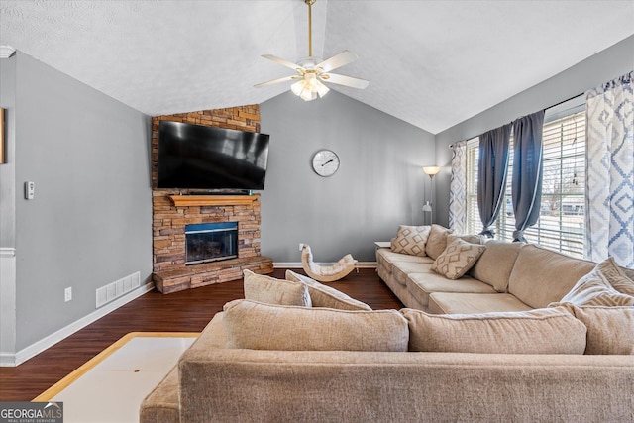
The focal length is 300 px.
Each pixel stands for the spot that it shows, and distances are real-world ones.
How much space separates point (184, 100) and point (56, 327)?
2.93m

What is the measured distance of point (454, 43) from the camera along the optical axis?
292 cm

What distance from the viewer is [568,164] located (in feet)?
9.42

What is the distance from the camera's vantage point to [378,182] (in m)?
5.54

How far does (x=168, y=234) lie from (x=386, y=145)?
155 inches

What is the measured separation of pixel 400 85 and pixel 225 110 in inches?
108

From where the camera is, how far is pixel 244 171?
4.88 meters

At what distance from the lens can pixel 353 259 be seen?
5.02 m

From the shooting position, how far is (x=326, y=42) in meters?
3.91

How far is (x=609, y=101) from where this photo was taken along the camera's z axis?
2.28 m

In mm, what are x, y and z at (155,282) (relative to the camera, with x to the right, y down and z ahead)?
(-2243, 988, 4176)

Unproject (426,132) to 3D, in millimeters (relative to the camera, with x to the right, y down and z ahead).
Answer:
(2026, -1467, 5582)

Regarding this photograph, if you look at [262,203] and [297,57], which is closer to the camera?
[297,57]

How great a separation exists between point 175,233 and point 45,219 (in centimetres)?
190

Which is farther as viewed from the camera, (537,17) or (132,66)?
(132,66)

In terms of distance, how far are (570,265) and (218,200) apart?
4.24 meters

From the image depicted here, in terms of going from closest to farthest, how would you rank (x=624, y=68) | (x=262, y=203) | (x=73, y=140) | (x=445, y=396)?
1. (x=445, y=396)
2. (x=624, y=68)
3. (x=73, y=140)
4. (x=262, y=203)

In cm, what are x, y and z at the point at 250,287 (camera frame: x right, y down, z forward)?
(-34, 39, 155)

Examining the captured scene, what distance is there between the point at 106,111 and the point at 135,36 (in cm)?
111

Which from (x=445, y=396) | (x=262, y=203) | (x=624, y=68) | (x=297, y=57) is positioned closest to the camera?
(x=445, y=396)

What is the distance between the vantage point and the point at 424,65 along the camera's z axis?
11.6 feet

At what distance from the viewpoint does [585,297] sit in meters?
1.51

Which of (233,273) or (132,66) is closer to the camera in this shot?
(132,66)
